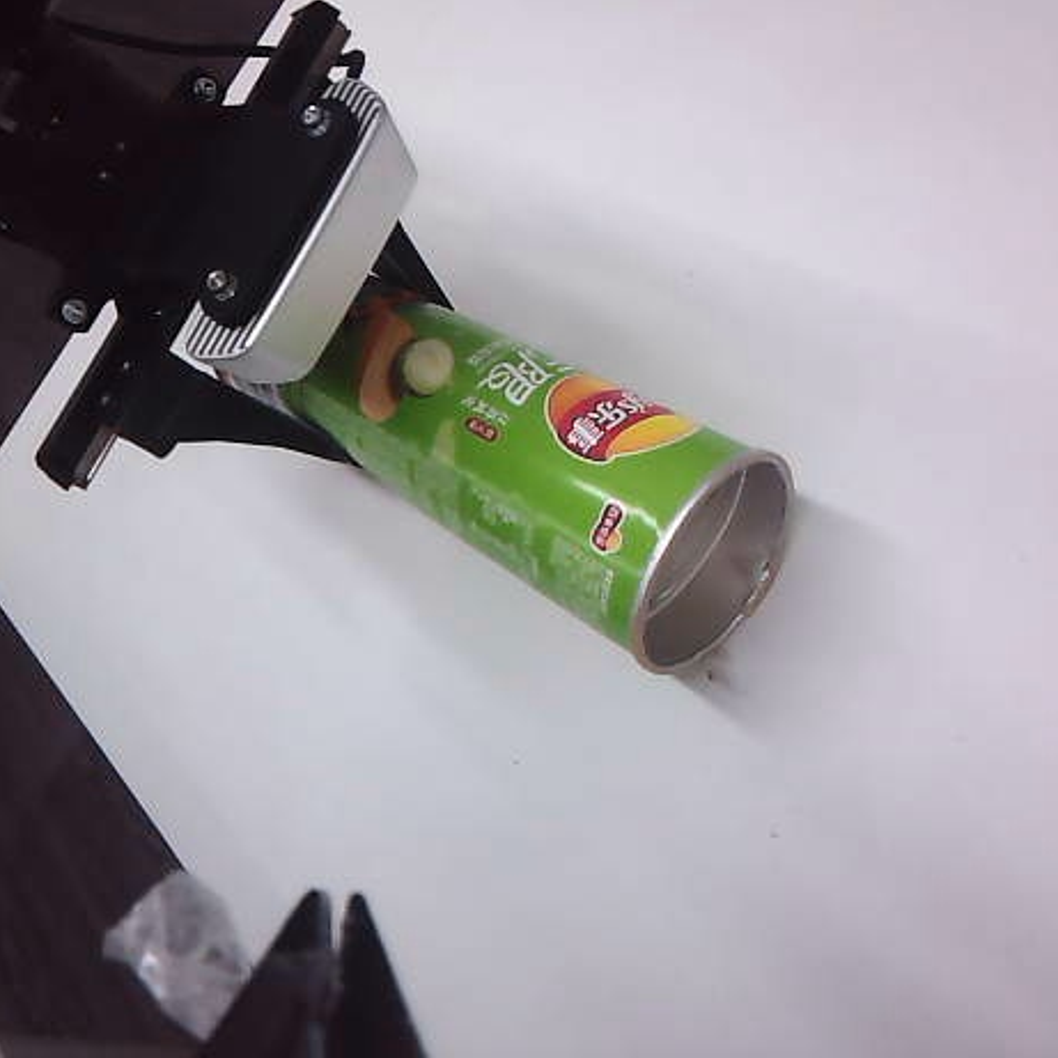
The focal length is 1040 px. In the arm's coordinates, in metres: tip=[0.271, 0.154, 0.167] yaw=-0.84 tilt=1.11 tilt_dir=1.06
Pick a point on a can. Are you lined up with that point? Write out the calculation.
Can: pixel (639, 517)
Spot straight below the gripper: (872, 997)
Offset right in the picture ≈ -0.015 m
Offset up in the picture ≈ 0.097 m
Picture right, in the arm's axes = (cos(yaw), sin(yaw)) = (cos(-0.84), sin(-0.84)) = (0.667, -0.745)
Picture up, in the arm's axes = (-sin(yaw), cos(yaw)) = (0.745, 0.667)
Move = offset right · picture right + offset up · picture up = -0.015 · (0.667, -0.745) + 0.097 · (0.745, 0.667) = (0.062, 0.076) m
Target = tip + move = (0.271, 0.154) + (0.062, 0.076) = (0.333, 0.230) m
Length of the move = √(0.062² + 0.076²) = 0.098 m
Lined up (within 0.02 m)? 0.098 ≥ 0.02, so no
